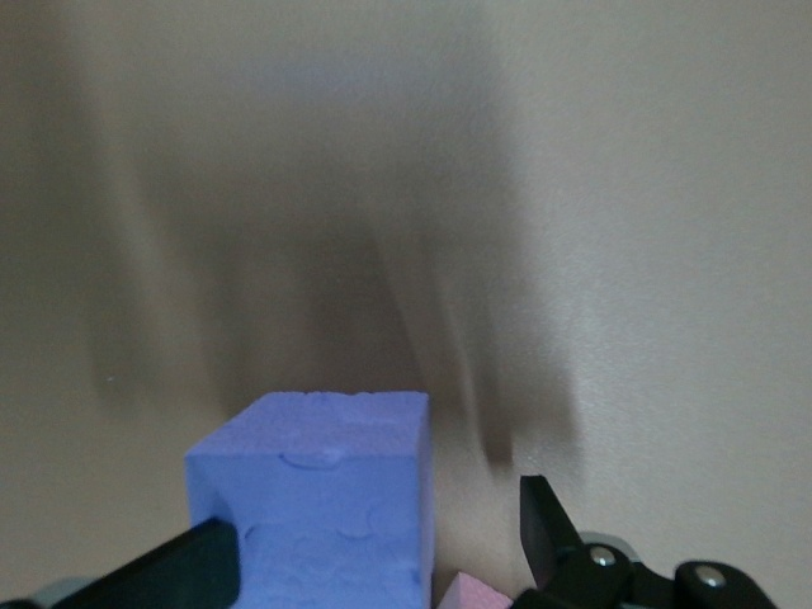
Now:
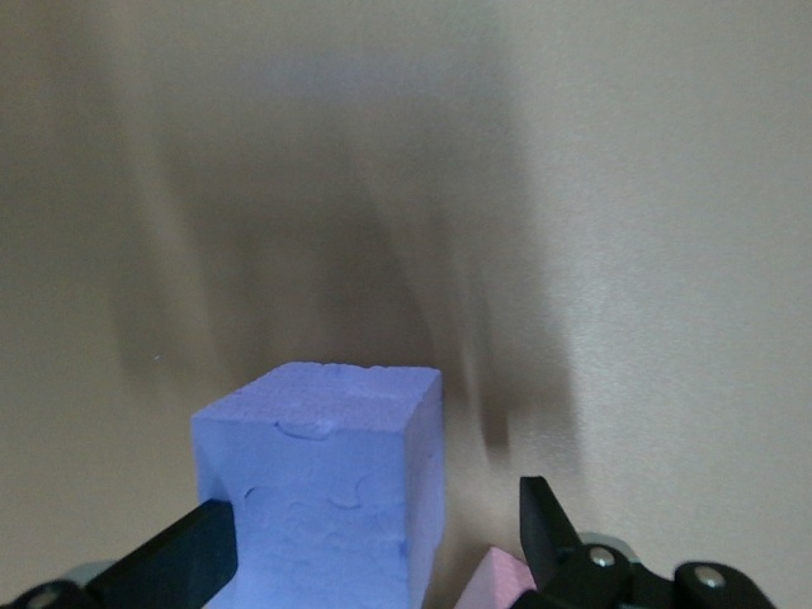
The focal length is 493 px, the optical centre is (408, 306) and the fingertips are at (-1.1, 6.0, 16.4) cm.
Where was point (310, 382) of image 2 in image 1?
[300, 411]
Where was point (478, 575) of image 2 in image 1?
[446, 602]
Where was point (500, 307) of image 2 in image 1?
[492, 321]
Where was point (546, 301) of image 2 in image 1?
[539, 312]
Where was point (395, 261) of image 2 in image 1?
[382, 276]
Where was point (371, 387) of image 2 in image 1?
[365, 413]
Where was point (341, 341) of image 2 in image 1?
[325, 366]
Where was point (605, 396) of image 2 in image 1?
[604, 405]
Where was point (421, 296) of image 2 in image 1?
[410, 313]
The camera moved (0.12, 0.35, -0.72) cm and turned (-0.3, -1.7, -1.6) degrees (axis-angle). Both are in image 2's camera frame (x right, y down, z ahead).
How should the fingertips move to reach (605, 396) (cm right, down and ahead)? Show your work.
In image 1: (604, 405)
Lens distortion: small
Without the rotation = (604, 405) rotated by (0.3, 1.7, 1.6) degrees = (618, 409)
Parallax in x = 618 - 605 = 13 px
Pixels from centre = 618 - 408 = 210 px
Depth = (focal length · move right - pixels from centre · move ahead) / parallax = (493 · 0.12 - 210 · (-0.72)) / 13 = (59.16 - (-151.2)) / 13 = 210.36 / 13 = 16.2 cm
Right of the camera = (x - centre x) · depth / focal length = (605 - 408) · 16.2 / 493 = 6.5 cm
Down from the camera = (y - centre y) · depth / focal length = (396 - 306) · 16.2 / 493 = 3.0 cm
From the fingertips = (right, down, depth) - fingertips = (6.5, 3.0, 16.2) - (-1.1, 6.0, 16.4) = (7.6, -3.0, -0.2) cm
Would the fingertips close on that exact spot? no
